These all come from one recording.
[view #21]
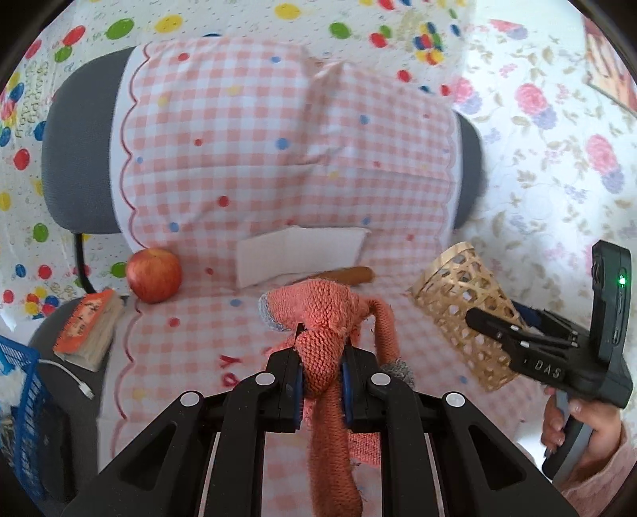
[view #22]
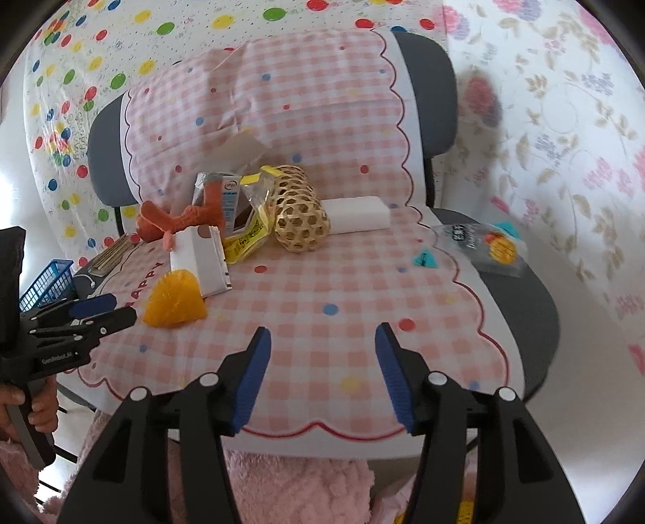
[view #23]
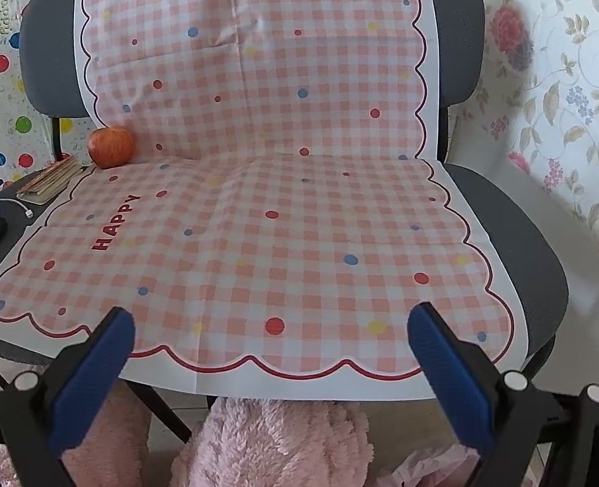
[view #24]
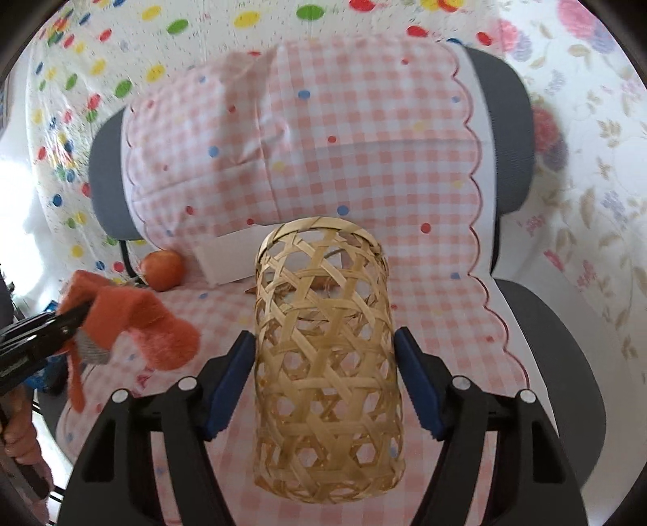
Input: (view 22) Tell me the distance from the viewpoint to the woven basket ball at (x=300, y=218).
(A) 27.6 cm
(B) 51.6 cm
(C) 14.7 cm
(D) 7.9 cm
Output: (A) 27.6 cm
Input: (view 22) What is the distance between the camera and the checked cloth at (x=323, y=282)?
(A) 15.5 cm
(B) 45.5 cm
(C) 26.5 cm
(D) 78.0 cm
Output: (C) 26.5 cm
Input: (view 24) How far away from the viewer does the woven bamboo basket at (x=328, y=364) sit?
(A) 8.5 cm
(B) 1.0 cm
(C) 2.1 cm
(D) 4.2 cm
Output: (A) 8.5 cm
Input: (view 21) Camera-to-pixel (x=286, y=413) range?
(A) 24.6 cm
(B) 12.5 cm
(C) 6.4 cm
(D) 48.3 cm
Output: (C) 6.4 cm
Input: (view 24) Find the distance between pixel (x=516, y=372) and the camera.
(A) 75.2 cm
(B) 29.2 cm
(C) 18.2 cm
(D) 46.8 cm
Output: (C) 18.2 cm
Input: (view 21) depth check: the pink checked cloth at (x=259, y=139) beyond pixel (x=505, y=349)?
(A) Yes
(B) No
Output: (A) Yes
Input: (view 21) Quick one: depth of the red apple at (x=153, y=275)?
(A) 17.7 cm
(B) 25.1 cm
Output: (B) 25.1 cm
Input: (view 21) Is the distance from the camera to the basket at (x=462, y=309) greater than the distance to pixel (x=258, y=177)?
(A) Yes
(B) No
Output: (B) No
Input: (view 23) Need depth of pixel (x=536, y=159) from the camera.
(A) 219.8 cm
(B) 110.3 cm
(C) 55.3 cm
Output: (C) 55.3 cm
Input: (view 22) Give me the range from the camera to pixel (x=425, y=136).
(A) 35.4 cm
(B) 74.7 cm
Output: (A) 35.4 cm
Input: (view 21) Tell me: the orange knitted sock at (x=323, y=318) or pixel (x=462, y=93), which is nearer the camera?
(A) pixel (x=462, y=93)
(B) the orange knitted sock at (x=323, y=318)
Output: (B) the orange knitted sock at (x=323, y=318)
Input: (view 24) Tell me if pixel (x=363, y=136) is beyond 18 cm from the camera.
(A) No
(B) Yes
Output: (B) Yes
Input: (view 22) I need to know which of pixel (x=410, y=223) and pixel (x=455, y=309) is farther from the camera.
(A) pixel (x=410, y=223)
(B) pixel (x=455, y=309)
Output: (A) pixel (x=410, y=223)
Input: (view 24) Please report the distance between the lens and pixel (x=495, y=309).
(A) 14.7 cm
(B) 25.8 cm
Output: (B) 25.8 cm
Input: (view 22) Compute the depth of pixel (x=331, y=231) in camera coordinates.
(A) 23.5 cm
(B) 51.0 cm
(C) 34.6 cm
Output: (C) 34.6 cm
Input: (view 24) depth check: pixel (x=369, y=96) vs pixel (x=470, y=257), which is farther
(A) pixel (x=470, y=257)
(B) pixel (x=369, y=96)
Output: (A) pixel (x=470, y=257)
